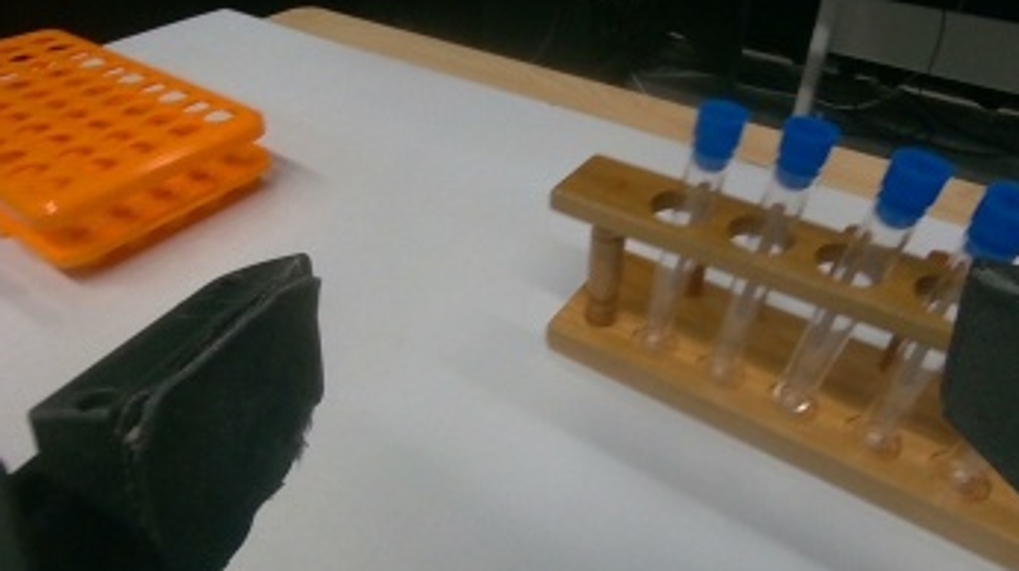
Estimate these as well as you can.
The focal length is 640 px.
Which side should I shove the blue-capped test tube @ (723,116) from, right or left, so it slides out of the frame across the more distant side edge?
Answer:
right
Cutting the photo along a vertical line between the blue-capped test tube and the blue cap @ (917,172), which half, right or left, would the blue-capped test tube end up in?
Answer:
left
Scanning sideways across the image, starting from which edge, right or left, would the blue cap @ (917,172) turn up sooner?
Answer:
right
